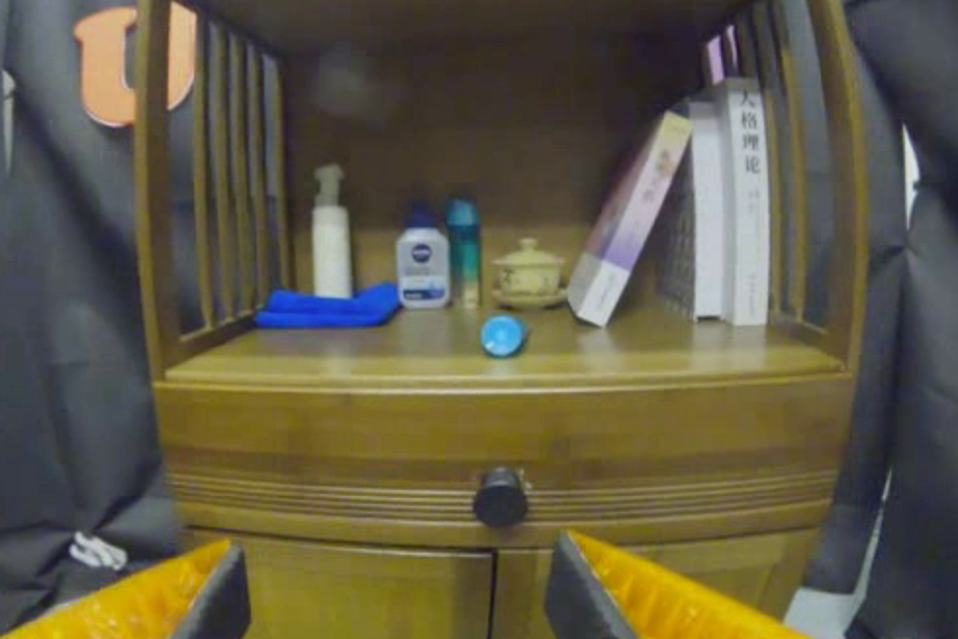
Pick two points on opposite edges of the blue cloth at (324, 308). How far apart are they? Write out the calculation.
True span ~ 14.9 cm
Edge pixels: (259, 313), (397, 303)
Span in pixels = sqrt((397 - 259)**2 + (313 - 303)**2) = 138 px
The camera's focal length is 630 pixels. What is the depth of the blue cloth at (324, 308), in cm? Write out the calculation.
Distance from the camera = focal length * true span / span in pixels = 630 * 14.9 / 138 = 68.0 cm
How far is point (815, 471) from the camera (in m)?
0.39
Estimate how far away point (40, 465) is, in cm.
117.6
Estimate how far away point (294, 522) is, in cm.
46.4
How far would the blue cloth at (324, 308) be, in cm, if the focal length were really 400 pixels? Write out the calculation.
Distance from the camera = focal length * true span / span in pixels = 400 * 14.9 / 138 = 43.2 cm
